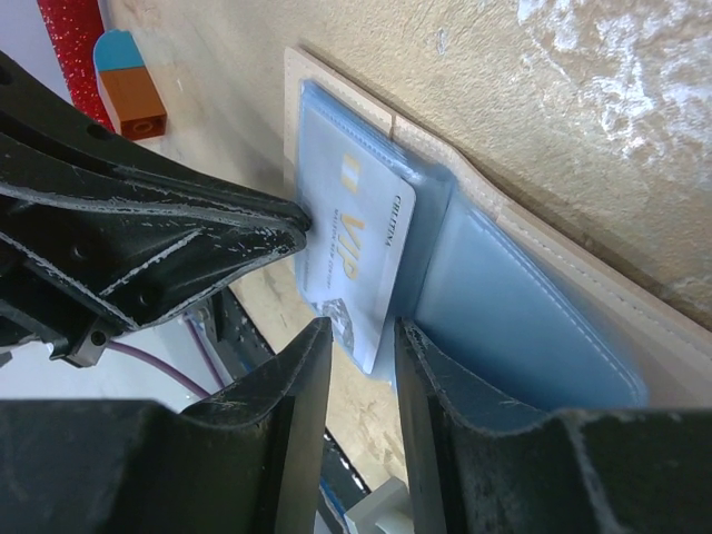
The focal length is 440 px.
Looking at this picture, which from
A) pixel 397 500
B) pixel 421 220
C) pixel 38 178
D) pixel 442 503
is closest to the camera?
pixel 442 503

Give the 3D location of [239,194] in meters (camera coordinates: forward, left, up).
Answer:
(0.155, 0.044, 0.028)

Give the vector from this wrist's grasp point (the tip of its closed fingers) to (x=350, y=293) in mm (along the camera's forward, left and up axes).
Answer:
(5, 3, 11)

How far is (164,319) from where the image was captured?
17.7 cm

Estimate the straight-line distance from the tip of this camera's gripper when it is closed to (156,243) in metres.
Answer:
0.081

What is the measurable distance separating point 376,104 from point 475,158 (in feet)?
0.119

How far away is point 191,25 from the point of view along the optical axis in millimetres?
218

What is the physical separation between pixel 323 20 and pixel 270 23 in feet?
0.114

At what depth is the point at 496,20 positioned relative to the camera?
0.297ft

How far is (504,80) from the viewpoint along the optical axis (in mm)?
94

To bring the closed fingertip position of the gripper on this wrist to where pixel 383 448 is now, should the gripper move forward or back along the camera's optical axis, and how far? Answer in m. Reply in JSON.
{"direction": "forward", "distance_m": 0.069}

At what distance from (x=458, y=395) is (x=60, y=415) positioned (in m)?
0.064

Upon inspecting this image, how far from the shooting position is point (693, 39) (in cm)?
6.7

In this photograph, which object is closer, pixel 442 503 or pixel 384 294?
pixel 442 503

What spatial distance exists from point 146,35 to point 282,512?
0.315 m

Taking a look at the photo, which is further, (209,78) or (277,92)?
(209,78)

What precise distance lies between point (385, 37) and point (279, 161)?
0.294ft

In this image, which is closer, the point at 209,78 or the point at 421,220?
the point at 421,220

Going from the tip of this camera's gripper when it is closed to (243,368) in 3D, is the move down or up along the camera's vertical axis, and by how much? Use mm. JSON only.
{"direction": "down", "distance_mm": 65}

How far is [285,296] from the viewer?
0.252m

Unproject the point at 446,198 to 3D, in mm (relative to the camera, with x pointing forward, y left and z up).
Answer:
(111, -21, 19)

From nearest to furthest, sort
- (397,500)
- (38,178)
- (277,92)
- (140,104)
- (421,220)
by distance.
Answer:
1. (421,220)
2. (38,178)
3. (277,92)
4. (397,500)
5. (140,104)

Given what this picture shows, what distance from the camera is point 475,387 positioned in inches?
3.38

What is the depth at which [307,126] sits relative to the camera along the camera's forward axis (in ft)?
0.455

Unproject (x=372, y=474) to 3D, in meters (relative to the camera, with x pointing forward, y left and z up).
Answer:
(0.244, -0.004, -0.112)

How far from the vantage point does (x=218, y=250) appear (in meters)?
0.164

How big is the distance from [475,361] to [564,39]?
0.250ft
